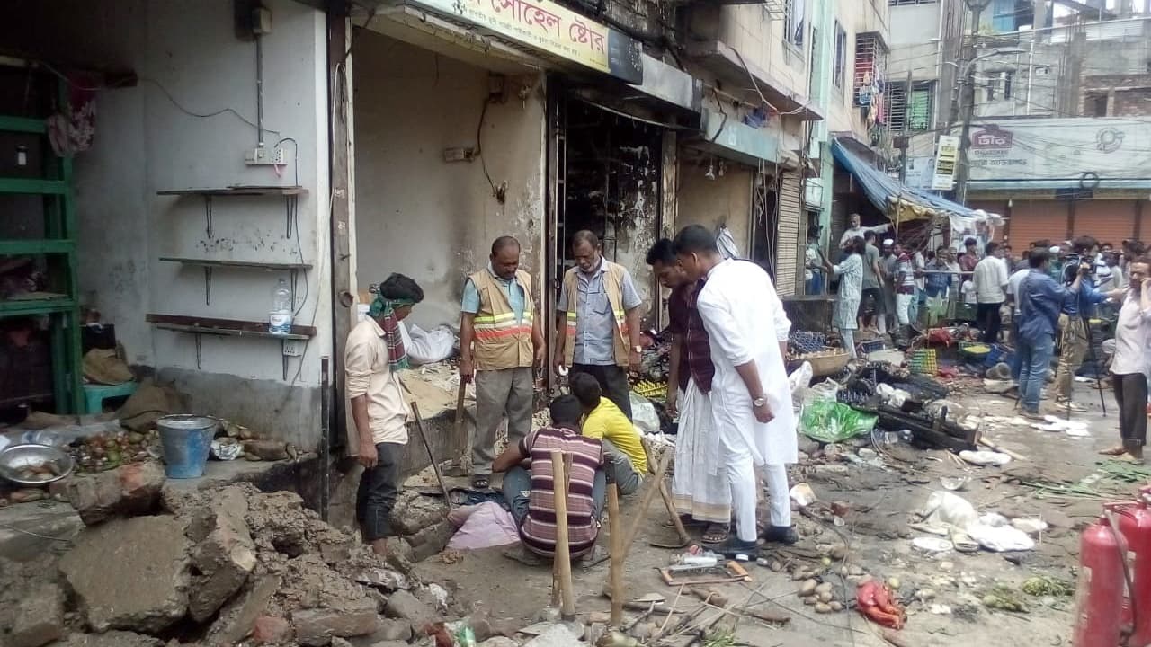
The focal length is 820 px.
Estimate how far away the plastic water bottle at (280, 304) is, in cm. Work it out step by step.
Edges: (284, 279), (279, 334)
Real size ≈ 34.3 cm
Apparent size = sqrt((284 - 279)^2 + (334 - 279)^2) = 55 px
Depth = focal length * real size / apparent size = 820 * 34.3 / 55 = 511.4 cm
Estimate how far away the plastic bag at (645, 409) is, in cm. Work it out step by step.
Edges: (641, 395), (645, 433)
Real size ≈ 35.3 cm
Apparent size = sqrt((645 - 641)^2 + (433 - 395)^2) = 38 px
Depth = focal length * real size / apparent size = 820 * 35.3 / 38 = 761.7 cm
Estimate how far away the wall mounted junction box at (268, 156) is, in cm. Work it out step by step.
Edges: (244, 155), (287, 155)
Real size ≈ 26.3 cm
Apparent size = 287 - 244 = 43 px
Depth = focal length * real size / apparent size = 820 * 26.3 / 43 = 501.5 cm
